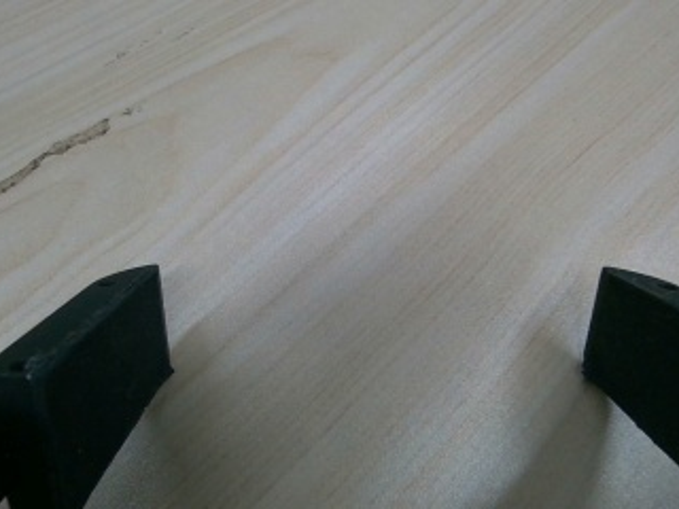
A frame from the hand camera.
How far does the point at (185, 393) lie from the point of view of this shot? I need it in cm. Leave out the unit.
10.0

How far does the point at (586, 429) lie from the point of view of this shot? I need it in cm. Leave out the unit.
9.7

How far does the point at (529, 410) lie from the point of view of this shot? I need it in cm. Leave out the unit.
9.8

How far does the point at (544, 168) lie from the point of view of this shot? I need it in cm. Leave out the unit.
12.6

How far does the point at (425, 416) lie from the point of view of this shot? I need it in cm. Leave out the unit.
9.8

